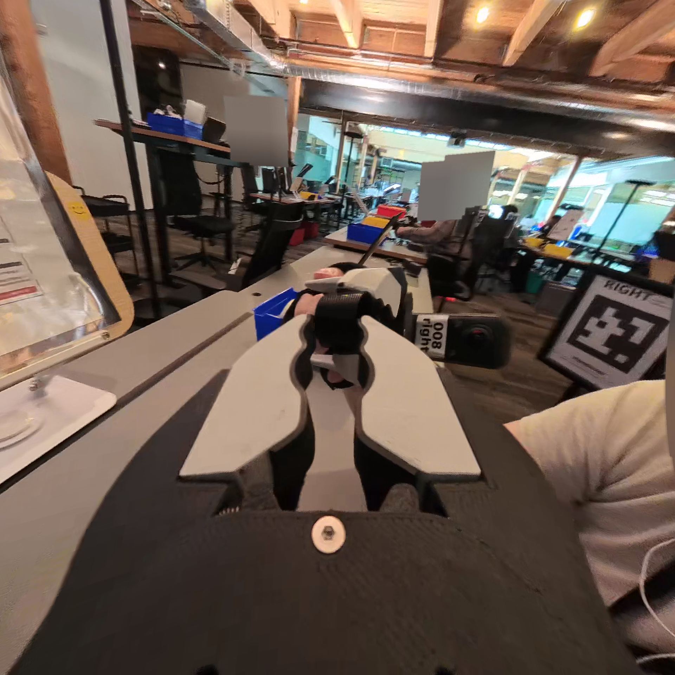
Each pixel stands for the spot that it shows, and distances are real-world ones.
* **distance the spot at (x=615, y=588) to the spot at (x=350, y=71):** 662 cm.
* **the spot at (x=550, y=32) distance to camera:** 395 cm.
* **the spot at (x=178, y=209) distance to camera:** 263 cm.
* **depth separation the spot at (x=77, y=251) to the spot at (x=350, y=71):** 444 cm.
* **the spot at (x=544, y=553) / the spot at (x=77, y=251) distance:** 56 cm.
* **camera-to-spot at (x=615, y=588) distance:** 29 cm.
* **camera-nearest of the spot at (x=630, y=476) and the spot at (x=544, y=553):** The spot at (x=544, y=553).
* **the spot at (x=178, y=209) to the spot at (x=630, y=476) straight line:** 323 cm.
